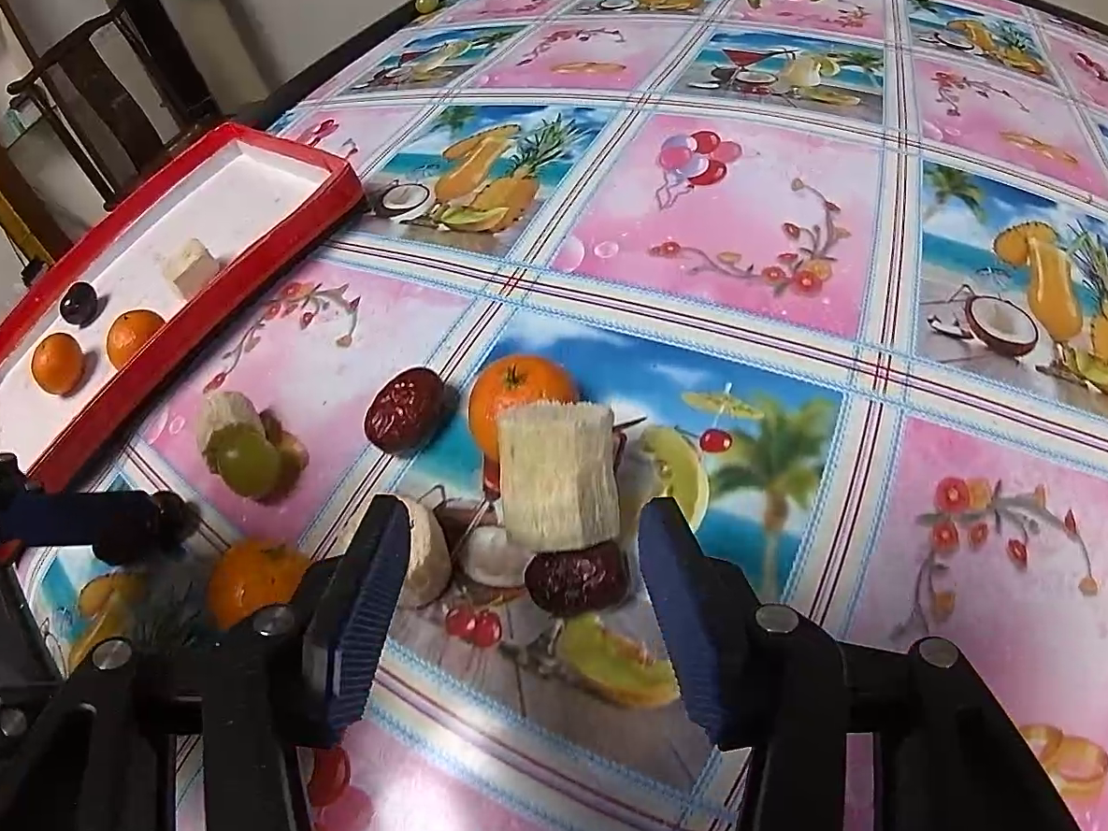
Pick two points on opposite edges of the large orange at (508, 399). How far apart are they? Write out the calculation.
Physical size: about 3.3 cm
Opposite edges: (469, 427), (557, 364)
Size in the image = sqrt((557 - 469)^2 + (427 - 364)^2) = 108 px
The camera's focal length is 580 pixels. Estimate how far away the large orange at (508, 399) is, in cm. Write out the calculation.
Distance = focal length * physical size / size in the image = 580 * 3.3 / 108 = 17.7 cm
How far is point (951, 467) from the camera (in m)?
0.138
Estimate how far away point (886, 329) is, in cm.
17.3
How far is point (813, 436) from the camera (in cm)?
15.9
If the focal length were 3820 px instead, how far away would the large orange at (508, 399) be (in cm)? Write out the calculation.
Distance = focal length * physical size / size in the image = 3820 * 3.3 / 108 = 116.7 cm
